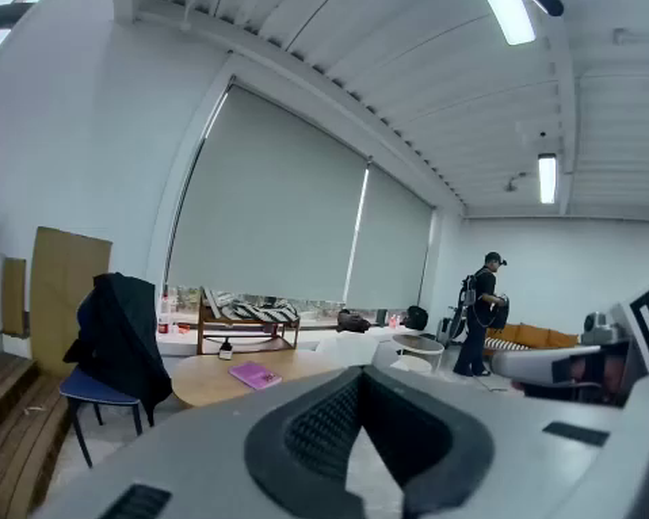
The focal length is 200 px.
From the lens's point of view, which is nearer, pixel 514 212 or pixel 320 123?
pixel 320 123

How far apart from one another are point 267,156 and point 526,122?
2.587 meters

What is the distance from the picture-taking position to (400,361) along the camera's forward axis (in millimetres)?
1756

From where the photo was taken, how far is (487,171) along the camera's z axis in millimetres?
2287

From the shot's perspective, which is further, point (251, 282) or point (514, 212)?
point (514, 212)

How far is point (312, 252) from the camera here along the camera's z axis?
206.4 centimetres

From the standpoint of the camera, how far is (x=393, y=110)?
6.135ft

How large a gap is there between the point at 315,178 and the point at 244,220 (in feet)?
2.697

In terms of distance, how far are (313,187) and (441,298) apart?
9.823 feet

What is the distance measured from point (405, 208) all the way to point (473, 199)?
67.29 inches

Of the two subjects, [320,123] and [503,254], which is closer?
[320,123]

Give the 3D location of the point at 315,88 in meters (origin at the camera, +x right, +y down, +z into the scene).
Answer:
(-0.139, -1.586, 1.611)

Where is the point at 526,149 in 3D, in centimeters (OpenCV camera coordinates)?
(231.2, -135.9, 155.0)

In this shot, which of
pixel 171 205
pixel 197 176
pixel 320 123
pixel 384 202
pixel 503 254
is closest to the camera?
pixel 171 205

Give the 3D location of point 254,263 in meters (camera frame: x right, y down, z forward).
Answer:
(-0.610, 0.033, 1.757)

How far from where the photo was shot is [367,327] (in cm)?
232.6

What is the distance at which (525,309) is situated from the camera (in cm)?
249.3

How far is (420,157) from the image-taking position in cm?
255.0

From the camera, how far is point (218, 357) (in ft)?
3.620

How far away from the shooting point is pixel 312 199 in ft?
6.648

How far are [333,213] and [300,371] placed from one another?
159.0 cm

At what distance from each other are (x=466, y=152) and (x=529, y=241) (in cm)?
222.4

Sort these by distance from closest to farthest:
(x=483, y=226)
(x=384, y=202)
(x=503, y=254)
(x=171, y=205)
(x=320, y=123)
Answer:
1. (x=171, y=205)
2. (x=320, y=123)
3. (x=384, y=202)
4. (x=503, y=254)
5. (x=483, y=226)
